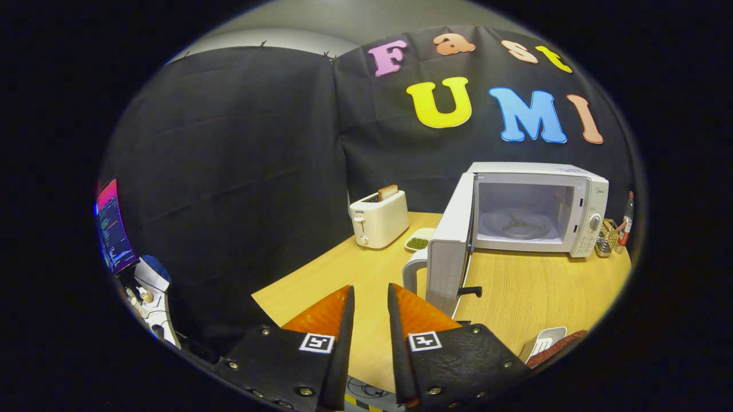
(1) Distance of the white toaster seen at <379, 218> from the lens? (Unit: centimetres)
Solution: Roughly 53.0 cm
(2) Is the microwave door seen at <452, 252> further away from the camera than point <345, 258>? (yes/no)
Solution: No
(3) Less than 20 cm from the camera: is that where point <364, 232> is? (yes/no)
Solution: No
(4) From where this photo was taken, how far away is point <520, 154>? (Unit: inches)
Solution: Roughly 22.4 in
